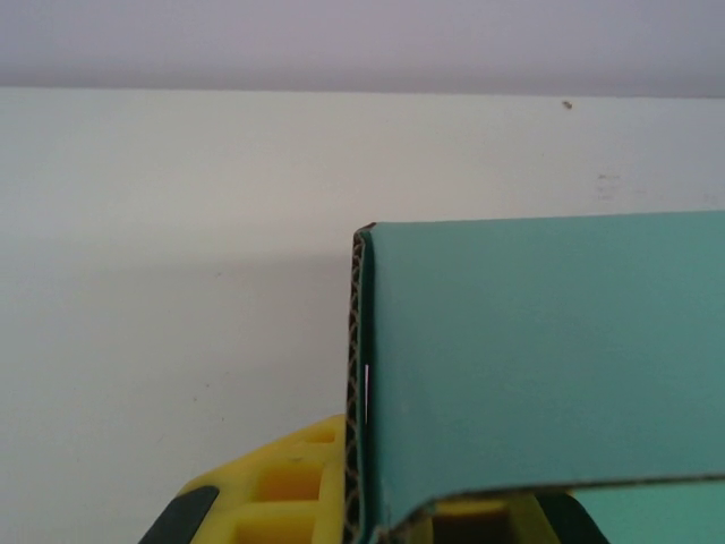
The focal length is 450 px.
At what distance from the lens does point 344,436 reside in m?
0.08

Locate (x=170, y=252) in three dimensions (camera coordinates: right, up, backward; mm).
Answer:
(-117, 12, -275)

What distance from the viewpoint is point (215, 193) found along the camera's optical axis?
0.31 meters

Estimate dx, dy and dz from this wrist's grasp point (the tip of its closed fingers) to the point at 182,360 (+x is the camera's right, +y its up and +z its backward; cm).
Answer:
(-9.3, -1.1, -13.6)

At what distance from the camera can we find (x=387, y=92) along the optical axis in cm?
42.8

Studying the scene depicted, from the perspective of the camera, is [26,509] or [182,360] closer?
[26,509]

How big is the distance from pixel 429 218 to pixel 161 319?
0.19 metres

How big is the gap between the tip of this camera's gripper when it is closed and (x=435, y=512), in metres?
0.04

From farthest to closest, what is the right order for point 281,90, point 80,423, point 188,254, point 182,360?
1. point 281,90
2. point 188,254
3. point 182,360
4. point 80,423

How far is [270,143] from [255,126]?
0.03 metres

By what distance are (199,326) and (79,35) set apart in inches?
10.43

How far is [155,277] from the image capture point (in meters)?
0.26

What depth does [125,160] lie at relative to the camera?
1.066ft

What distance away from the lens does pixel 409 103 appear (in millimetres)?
426

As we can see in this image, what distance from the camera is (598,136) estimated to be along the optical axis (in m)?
0.43

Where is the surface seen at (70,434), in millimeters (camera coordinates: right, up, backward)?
(-130, -73, -199)

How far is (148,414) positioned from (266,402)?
0.180 feet

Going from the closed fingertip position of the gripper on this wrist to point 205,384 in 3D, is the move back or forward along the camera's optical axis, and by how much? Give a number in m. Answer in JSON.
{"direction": "forward", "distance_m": 0.129}

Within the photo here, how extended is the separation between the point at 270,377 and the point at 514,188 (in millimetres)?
250

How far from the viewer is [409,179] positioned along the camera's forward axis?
0.35m

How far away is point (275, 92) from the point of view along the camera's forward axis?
408 millimetres

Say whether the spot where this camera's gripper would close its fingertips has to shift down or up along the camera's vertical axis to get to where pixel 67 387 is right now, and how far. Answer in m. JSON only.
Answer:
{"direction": "down", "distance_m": 0.021}

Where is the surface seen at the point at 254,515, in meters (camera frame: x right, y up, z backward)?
(-0.014, -0.032, -0.058)

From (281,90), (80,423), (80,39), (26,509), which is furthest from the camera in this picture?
(281,90)

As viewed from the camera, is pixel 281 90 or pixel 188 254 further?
pixel 281 90

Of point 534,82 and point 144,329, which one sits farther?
point 534,82

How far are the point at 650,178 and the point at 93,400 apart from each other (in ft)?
1.49
